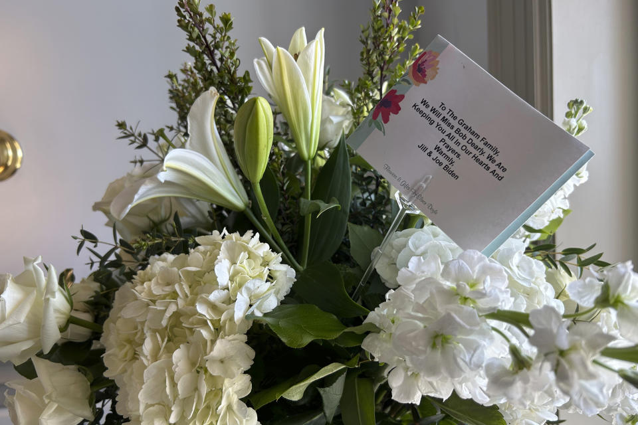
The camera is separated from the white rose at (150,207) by 60.2 cm.
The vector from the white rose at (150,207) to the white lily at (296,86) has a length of 16.2 cm.
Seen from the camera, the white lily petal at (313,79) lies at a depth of 56.2 cm.
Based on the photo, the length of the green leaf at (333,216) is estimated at 9.9 cm.
